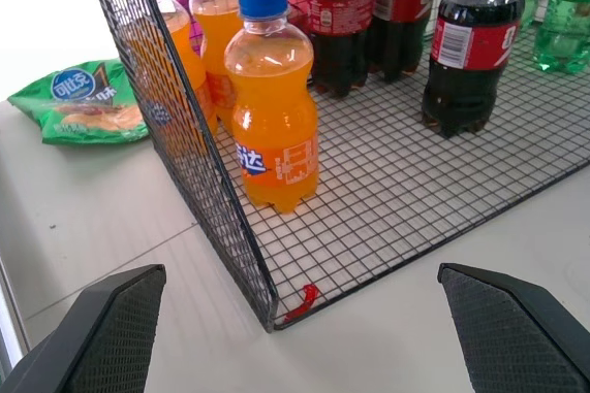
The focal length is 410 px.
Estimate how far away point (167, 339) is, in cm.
26.1
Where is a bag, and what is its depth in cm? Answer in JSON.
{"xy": [81, 105], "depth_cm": 44.4}
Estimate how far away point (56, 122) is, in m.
0.406
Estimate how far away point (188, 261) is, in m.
0.307
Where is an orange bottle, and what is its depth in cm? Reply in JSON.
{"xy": [269, 59], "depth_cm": 24.5}
